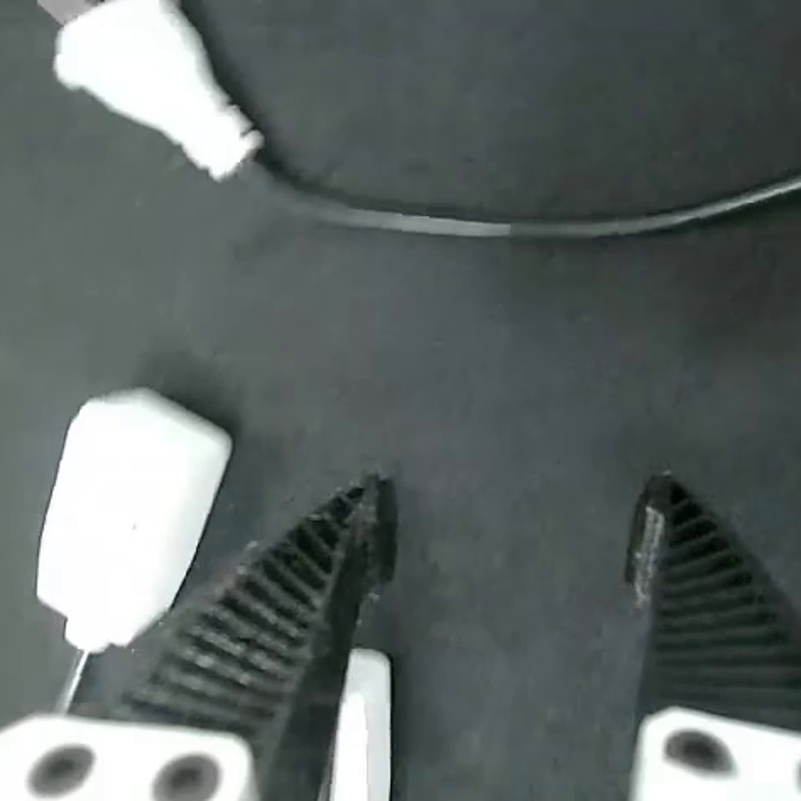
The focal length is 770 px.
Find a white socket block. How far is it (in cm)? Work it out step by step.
Pixel: (132, 516)
Endpoints: (49, 499), (194, 551)
Size in pixels = √((194 - 49)² + (551 - 499)²) = 154 px
Actual size ≈ 3.3 cm
Depth = focal length × actual size / size in pixels = 770 × 3.3 / 154 = 16.5 cm
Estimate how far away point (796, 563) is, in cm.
15.1
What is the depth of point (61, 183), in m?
0.179
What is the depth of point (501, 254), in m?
0.154
